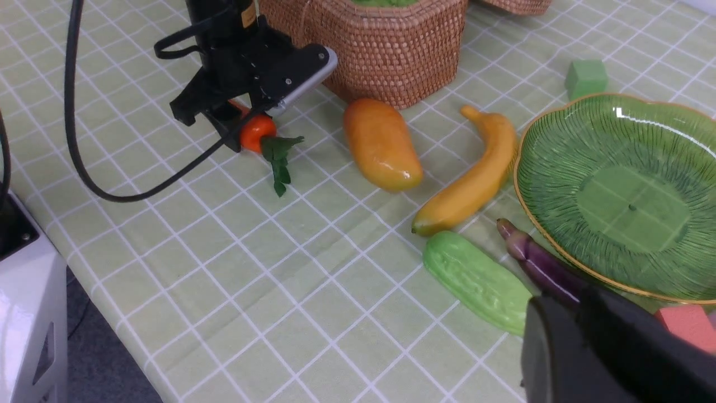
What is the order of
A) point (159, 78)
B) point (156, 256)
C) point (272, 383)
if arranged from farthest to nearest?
point (159, 78) > point (156, 256) > point (272, 383)

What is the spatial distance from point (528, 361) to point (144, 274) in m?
0.444

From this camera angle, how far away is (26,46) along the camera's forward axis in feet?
2.287

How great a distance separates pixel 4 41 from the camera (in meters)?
0.707

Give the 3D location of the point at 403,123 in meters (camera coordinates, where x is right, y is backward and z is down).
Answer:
(0.035, -0.518, -0.089)

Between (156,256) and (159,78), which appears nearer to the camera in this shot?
(156,256)

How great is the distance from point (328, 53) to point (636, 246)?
34.1 centimetres

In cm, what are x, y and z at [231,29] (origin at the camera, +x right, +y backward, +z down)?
(-11.5, -42.7, -15.1)

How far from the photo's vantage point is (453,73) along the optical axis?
61.7 centimetres

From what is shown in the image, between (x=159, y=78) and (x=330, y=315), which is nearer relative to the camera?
(x=330, y=315)

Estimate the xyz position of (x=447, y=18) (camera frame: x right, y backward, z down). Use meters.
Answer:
(0.081, -0.527, -0.199)

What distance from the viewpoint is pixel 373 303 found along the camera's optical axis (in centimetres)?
45.3

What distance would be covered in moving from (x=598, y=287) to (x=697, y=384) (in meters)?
0.373

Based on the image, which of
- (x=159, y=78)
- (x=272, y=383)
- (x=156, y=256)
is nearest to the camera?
(x=272, y=383)

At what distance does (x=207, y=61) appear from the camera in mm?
452

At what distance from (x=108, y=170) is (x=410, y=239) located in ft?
1.108

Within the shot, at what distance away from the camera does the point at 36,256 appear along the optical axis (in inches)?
19.38

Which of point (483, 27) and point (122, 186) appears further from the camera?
point (483, 27)

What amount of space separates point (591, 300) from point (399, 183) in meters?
0.394

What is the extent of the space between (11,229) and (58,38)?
346 mm

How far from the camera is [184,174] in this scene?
20.36 inches

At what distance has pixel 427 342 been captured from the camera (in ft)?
1.416

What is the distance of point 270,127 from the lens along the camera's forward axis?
523mm
